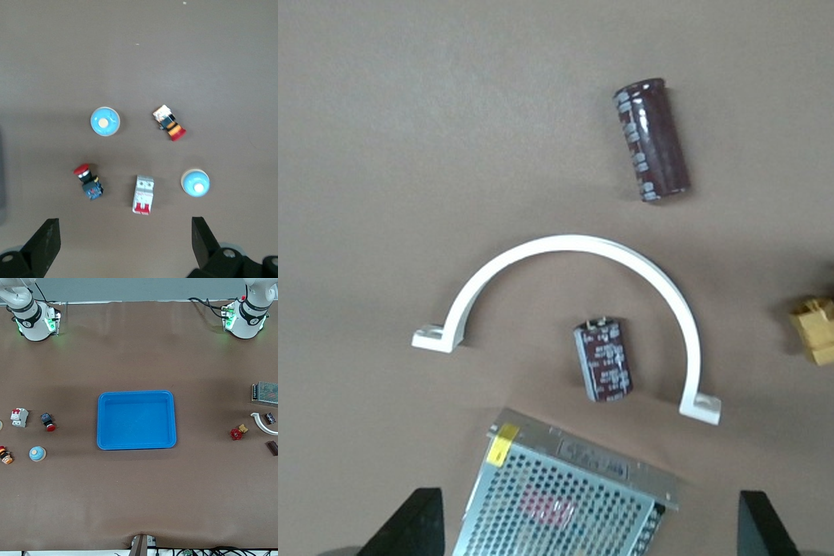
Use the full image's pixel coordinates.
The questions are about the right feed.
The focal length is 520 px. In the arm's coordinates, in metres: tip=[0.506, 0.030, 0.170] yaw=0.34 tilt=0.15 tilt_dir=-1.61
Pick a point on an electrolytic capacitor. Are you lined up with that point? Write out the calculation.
Electrolytic capacitor: pixel (651, 141)
Where the gripper would land: (619, 367)
Error right in the picture ≈ 0.021 m
Error up in the picture ≈ 0.132 m
Picture right, in the arm's axes = (cos(yaw), sin(yaw)) = (cos(0.34), sin(0.34)) = (0.943, 0.333)
Picture up, in the arm's axes = (-sin(yaw), cos(yaw)) = (-0.333, 0.943)
Move = error right · picture right + error up · picture up = 0.021 · (0.943, 0.333) + 0.132 · (-0.333, 0.943) = (-0.024, 0.131) m
New position = tip + move = (0.506, 0.030) + (-0.024, 0.131) = (0.482, 0.161) m
Distance to move = √((-0.024)² + 0.131²) = 0.133 m
Lined up (within 0.02 m)? 0.133 ≥ 0.02, so no
